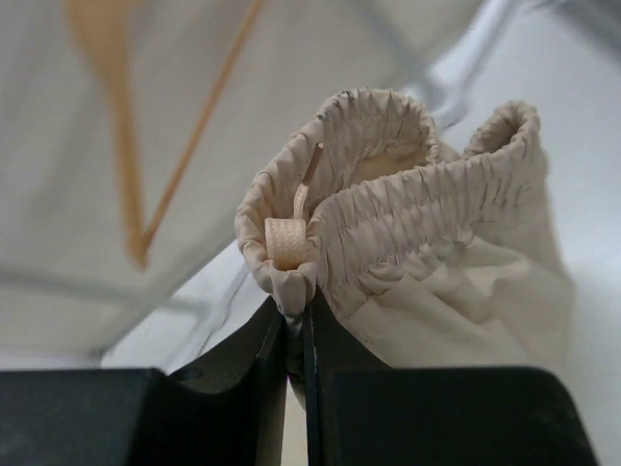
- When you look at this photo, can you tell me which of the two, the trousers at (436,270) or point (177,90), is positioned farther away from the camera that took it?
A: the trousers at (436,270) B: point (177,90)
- B
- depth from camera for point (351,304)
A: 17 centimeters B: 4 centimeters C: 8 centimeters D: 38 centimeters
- A
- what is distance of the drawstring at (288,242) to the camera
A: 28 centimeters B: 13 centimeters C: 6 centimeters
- B
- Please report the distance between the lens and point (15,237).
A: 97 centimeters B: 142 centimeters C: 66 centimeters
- C
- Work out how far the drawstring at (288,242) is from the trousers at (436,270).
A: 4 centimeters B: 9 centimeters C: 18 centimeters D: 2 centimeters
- B
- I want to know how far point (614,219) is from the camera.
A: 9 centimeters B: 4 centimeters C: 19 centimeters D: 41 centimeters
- D
